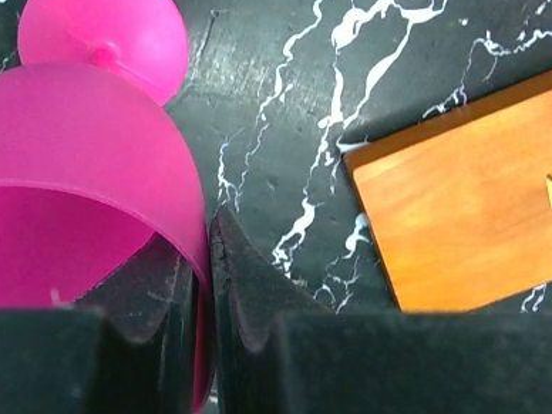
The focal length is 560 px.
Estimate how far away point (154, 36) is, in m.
0.238
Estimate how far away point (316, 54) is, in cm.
27.2
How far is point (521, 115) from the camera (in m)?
0.271
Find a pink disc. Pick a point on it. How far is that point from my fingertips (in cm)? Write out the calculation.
Where the fingertips would meet: at (204, 217), depth ≈ 14.9 cm
Pink disc: at (100, 14), depth ≈ 23.2 cm
Ahead = object depth - fingertip depth = 23.2 - 14.9 = 8.3 cm
Right of the fingertips ≈ -4.4 cm
Down from the fingertips ≈ -7.3 cm
Distance = sqrt(ahead^2 + right^2 + down^2) = sqrt(8.3^2 + (-4.4)^2 + (-7.3)^2) = 11.9 cm
